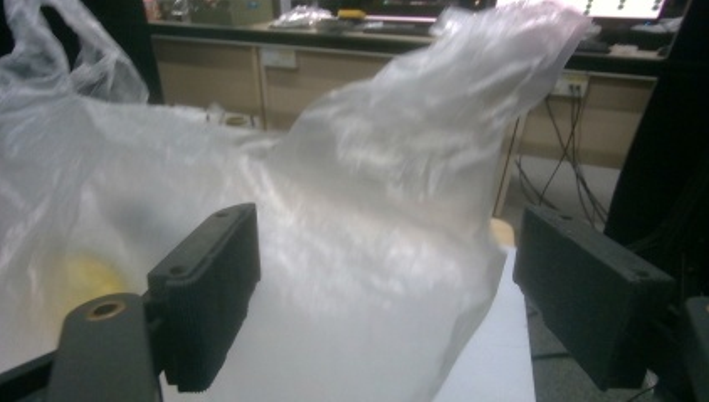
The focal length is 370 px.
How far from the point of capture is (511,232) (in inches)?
20.15

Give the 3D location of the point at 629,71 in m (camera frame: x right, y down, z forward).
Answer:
(0.715, -0.337, 0.943)

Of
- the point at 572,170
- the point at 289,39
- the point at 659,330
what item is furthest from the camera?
the point at 572,170

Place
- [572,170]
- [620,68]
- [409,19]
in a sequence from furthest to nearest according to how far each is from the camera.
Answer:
[409,19], [572,170], [620,68]

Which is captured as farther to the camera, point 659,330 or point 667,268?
point 667,268

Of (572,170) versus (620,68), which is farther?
(572,170)

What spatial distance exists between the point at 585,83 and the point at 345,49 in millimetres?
868

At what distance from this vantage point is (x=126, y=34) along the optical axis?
1248 mm

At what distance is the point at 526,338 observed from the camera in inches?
13.01

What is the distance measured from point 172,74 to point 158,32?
21.84 inches

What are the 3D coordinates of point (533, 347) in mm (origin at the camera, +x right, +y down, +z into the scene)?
(542, 443, 1101)

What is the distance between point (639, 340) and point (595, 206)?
1.716 metres

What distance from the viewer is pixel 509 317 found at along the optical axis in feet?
1.156

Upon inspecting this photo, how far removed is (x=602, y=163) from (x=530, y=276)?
1.614 metres

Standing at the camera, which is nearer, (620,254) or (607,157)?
(620,254)

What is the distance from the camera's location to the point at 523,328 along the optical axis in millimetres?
340

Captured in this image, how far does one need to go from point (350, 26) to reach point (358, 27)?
3.9 centimetres

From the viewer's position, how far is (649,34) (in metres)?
1.341

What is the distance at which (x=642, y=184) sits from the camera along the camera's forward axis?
42.41 inches

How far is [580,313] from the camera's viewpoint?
7.4 cm

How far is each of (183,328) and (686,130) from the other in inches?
50.56

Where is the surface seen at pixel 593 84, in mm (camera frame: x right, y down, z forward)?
(856, -414, 1295)

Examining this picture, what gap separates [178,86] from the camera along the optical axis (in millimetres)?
1864
